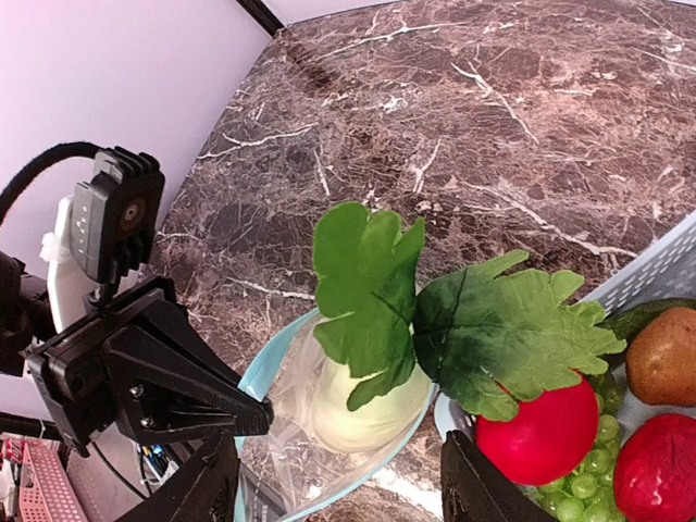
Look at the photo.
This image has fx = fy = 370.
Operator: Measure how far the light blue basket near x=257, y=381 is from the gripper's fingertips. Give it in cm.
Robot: 7.1
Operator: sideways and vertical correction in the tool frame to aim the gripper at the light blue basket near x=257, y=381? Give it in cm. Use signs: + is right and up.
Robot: (-3.6, -2.6)
